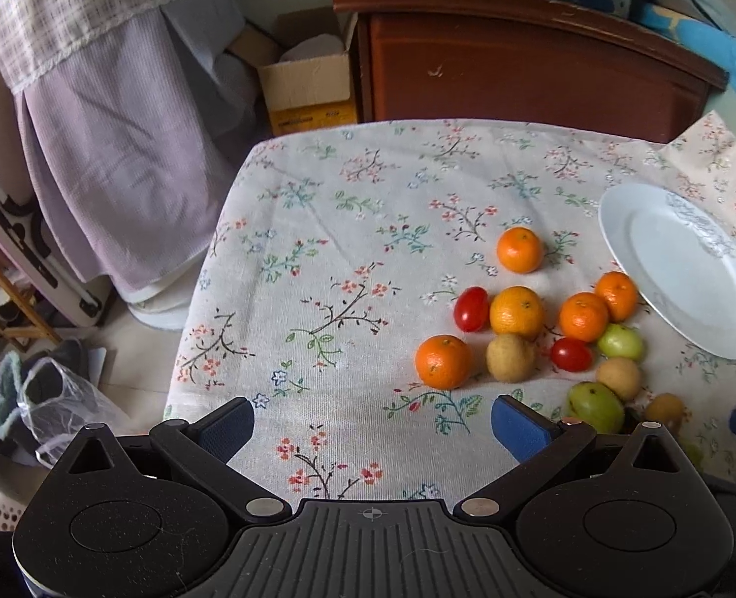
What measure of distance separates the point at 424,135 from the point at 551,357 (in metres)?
0.265

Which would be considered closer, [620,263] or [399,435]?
[399,435]

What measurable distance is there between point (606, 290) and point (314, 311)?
0.191 m

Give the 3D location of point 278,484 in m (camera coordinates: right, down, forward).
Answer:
(-0.045, 0.092, 0.162)

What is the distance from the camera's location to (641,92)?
0.295 meters

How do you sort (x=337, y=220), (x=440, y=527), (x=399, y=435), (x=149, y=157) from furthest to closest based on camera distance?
(x=149, y=157)
(x=337, y=220)
(x=399, y=435)
(x=440, y=527)

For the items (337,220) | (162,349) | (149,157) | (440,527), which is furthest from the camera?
(162,349)

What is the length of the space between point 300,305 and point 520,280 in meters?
0.148

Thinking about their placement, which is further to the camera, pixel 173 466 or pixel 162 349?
pixel 162 349

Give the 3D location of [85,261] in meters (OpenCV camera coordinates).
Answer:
(-0.479, -0.069, 0.486)

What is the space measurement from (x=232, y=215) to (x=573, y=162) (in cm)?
33.6

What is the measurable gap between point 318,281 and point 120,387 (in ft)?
1.826

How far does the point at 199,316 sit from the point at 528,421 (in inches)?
8.19

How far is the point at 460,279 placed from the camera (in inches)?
9.51

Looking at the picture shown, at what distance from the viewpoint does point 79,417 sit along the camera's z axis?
390 mm

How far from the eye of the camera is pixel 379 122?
0.365 m

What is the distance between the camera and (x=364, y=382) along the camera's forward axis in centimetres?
19.8

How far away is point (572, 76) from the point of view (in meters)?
0.300

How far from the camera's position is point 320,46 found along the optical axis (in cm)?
53.1

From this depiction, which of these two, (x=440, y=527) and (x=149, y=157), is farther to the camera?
(x=149, y=157)

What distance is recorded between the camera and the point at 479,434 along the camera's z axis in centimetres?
17.5

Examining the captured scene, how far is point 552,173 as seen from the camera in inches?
12.45

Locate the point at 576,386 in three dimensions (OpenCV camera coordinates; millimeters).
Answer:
(111, 45, 169)
